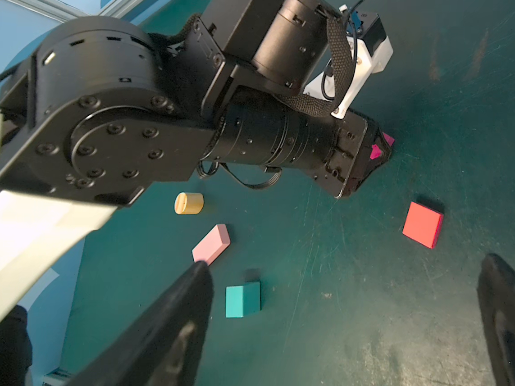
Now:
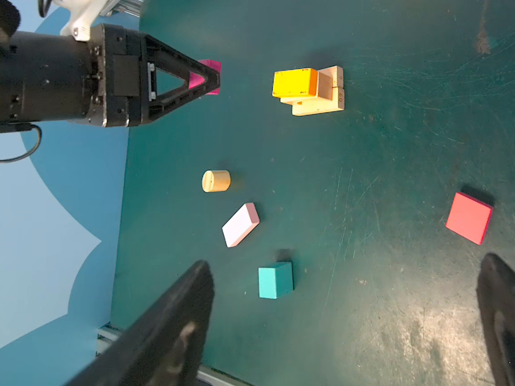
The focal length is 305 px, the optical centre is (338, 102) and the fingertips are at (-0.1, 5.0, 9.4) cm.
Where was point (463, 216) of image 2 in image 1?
[418, 224]
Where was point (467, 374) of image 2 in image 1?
[422, 378]
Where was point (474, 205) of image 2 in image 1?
[427, 213]
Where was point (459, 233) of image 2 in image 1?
[415, 240]
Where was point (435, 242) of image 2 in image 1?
[394, 250]
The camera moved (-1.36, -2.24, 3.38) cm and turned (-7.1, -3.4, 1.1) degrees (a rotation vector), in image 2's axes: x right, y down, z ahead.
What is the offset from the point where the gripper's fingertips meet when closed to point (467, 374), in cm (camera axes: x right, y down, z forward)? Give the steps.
Same point in image 1: (422, 378)
Lens distortion: small
With the camera's turn undone = (422, 378) rotated by (7.1, 3.4, -1.1) degrees = (437, 318)
Parallax in y = 318 − 374 = -56 px
Pixels from centre = 318 − 102 = 216 px
Depth = (focal length × move down − pixels from centre × move ahead) / parallax = (305 × (-2.24) − 216 × 3.38) / (-56) = (-683.2 − 730.08) / (-56) = -1413.28 / (-56) = 25.2 cm
Right of the camera ≈ 10.7 cm
Down from the camera ≈ 21.2 cm
Offset = (right, down, depth) − fingertips = (10.7, 21.2, 25.2) − (-0.1, 5.0, 9.4) = (10.8, 16.2, 15.8) cm
Between the fingers? no
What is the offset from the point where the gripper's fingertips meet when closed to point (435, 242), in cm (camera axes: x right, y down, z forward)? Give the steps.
Same point in image 1: (394, 250)
Lens distortion: small
With the camera's turn undone = (394, 250) rotated by (7.1, 3.4, -1.1) degrees = (412, 206)
Parallax in y = 206 − 242 = -36 px
Pixels from centre = 206 − 102 = 104 px
Depth = (focal length × move down − pixels from centre × move ahead) / parallax = (305 × (-2.24) − 104 × 3.38) / (-36) = (-683.2 − 351.52) / (-36) = -1034.72 / (-36) = 28.7 cm
Right of the camera ≈ 9.2 cm
Down from the camera ≈ 12.4 cm
Offset = (right, down, depth) − fingertips = (9.2, 12.4, 28.7) − (-0.1, 5.0, 9.4) = (9.3, 7.4, 19.3) cm
Between the fingers? no
